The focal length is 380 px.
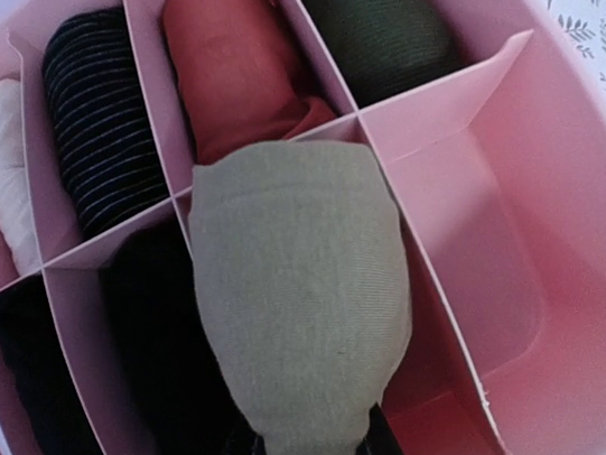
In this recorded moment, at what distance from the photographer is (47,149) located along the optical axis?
136mm

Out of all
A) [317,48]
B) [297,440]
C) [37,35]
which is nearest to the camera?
[297,440]

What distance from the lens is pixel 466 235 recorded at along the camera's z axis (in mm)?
153

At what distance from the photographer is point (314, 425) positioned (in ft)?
0.21

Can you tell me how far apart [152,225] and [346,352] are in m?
0.08

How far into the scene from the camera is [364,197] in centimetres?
7.5

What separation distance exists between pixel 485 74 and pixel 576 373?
107mm

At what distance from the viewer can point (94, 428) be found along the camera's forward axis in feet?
0.34

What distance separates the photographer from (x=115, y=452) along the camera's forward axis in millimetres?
107

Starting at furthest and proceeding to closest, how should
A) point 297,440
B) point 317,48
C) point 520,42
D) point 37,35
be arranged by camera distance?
point 37,35 → point 317,48 → point 520,42 → point 297,440

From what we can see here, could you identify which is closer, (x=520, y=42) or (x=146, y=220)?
(x=520, y=42)

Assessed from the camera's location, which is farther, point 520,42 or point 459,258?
point 459,258

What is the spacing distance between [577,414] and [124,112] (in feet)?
0.62

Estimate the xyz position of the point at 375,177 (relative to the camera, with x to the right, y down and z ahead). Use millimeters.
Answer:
(15, -11, 80)

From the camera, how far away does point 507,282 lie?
0.483ft

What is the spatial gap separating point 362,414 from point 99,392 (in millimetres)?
99

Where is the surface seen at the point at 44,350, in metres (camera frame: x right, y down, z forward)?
(-0.099, 0.048, 0.118)

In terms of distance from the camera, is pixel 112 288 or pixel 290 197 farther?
pixel 112 288

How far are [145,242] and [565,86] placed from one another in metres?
0.14

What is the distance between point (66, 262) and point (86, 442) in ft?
0.23

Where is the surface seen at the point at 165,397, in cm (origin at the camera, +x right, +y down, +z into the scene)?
(-4.8, 5.9, 11.8)

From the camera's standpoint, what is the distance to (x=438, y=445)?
0.11m

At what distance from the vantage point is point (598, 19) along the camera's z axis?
15.8cm
